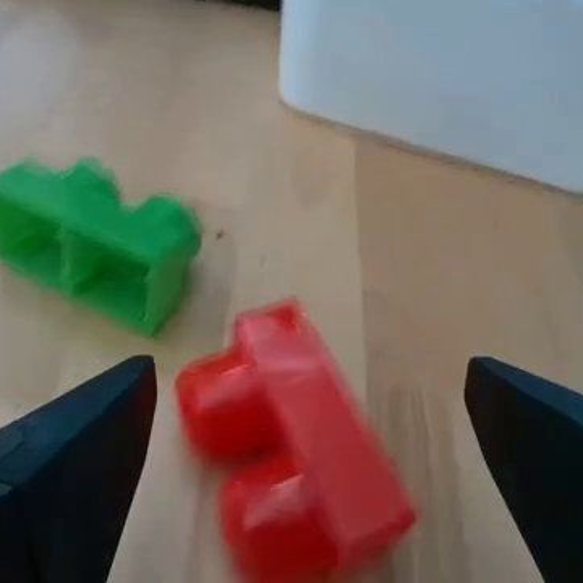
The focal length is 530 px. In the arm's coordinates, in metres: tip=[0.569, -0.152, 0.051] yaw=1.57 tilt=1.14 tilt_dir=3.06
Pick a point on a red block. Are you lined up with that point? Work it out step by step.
Red block: at (290, 454)
Where the gripper would land, going straight down: (296, 424)
Error right in the picture ≈ -0.001 m
Error up in the picture ≈ -0.005 m
Picture right, in the arm's axes = (cos(yaw), sin(yaw)) = (cos(1.57), sin(1.57)) = (0.001, 1.000)
Picture up, in the arm's axes = (-sin(yaw), cos(yaw)) = (-1.000, 0.001)
Move = error right × picture right + error up × picture up = -0.001 × (0.001, 1.000) + (-0.005) × (-1.000, 0.001) = (0.005, -0.001) m
Target = tip + move = (0.569, -0.152) + (0.005, -0.001) = (0.574, -0.153) m
Distance to move = √(0.005² + (-0.001)²) = 0.005 m
Lined up (within 0.02 m)? 0.005 < 0.02, so yes
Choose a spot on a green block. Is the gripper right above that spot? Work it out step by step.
Green block: at (86, 243)
Where the gripper would land, going straight down: (296, 424)
Error right in the picture ≈ -0.061 m
Error up in the picture ≈ 0.061 m
Picture right, in the arm's axes = (cos(yaw), sin(yaw)) = (cos(1.57), sin(1.57)) = (0.001, 1.000)
Picture up, in the arm's axes = (-sin(yaw), cos(yaw)) = (-1.000, 0.001)
Move = error right × picture right + error up × picture up = -0.061 × (0.001, 1.000) + 0.061 × (-1.000, 0.001) = (-0.061, -0.061) m
Target = tip + move = (0.569, -0.152) + (-0.061, -0.061) = (0.508, -0.213) m
Distance to move = √((-0.061)² + (-0.061)²) = 0.086 m
Lined up (within 0.02 m)? 0.086 ≥ 0.02, so no
